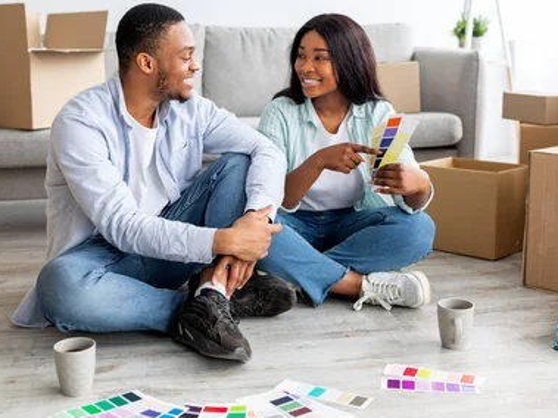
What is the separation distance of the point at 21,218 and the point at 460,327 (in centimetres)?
227

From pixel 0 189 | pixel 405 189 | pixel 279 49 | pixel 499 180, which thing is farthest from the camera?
pixel 279 49

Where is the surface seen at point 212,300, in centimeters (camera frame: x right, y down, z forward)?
(-15, 21, 190)

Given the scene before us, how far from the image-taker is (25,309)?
6.84ft

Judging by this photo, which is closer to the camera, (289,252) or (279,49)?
(289,252)

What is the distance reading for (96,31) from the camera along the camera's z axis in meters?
3.35

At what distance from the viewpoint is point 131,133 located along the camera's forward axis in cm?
197

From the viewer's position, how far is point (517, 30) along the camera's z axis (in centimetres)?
502

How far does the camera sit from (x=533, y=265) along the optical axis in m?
2.40

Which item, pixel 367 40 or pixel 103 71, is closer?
pixel 367 40

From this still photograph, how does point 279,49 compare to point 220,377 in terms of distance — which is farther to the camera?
point 279,49

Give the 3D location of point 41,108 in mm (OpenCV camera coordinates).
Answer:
(-896, -381, 3066)

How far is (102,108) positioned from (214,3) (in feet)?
8.36

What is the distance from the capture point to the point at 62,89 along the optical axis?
10.2ft

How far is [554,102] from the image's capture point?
2.74 m

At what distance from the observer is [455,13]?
4.80 m

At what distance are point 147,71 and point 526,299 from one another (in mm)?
1220

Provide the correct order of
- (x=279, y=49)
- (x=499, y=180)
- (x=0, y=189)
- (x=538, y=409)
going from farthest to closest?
(x=279, y=49), (x=0, y=189), (x=499, y=180), (x=538, y=409)

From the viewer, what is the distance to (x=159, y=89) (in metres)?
1.95

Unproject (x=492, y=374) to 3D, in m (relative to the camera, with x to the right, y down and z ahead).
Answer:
(0.46, 0.36, 1.78)

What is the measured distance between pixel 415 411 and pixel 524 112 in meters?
1.54

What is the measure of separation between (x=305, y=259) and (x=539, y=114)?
3.65 ft

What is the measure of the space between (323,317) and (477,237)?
807 mm
